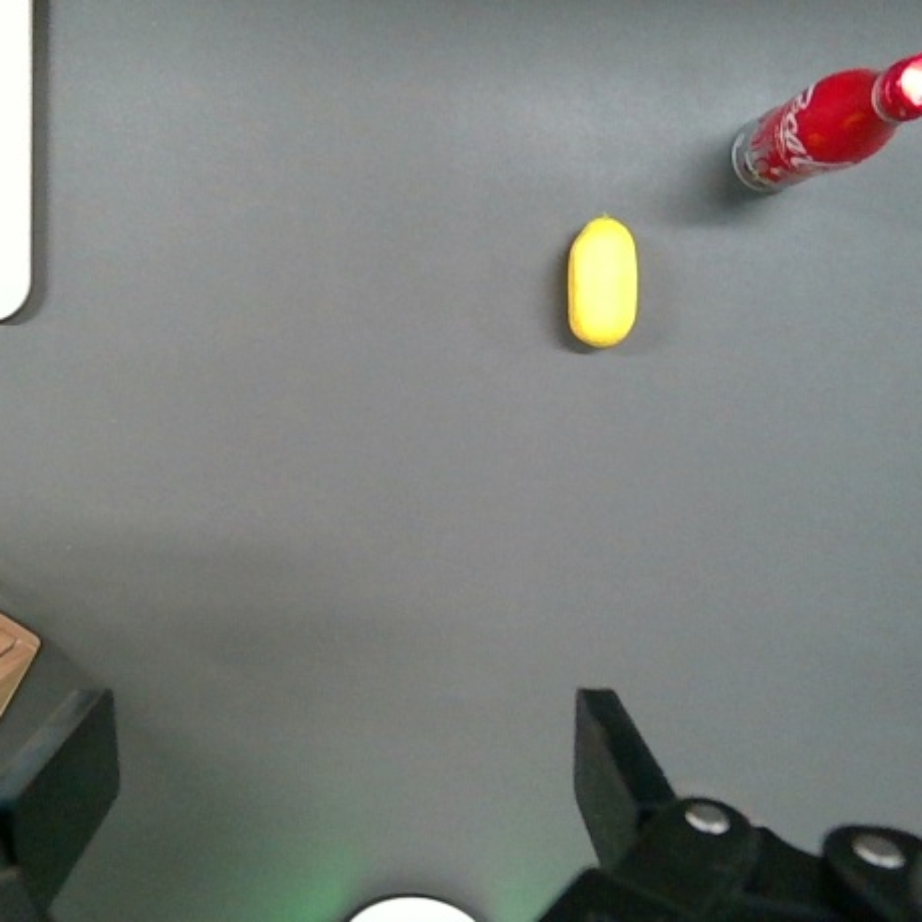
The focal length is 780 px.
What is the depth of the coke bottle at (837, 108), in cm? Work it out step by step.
Real size ≈ 5.1 cm
Edges: (819, 79), (869, 158)
Apparent size = √((869 − 819)² + (158 − 79)²) = 93 px
Distance from the camera = focal length × real size ÷ apparent size = 780 × 5.1 ÷ 93 = 42.8 cm
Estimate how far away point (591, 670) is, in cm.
61.0
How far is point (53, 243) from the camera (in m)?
0.579
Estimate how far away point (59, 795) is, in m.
0.116
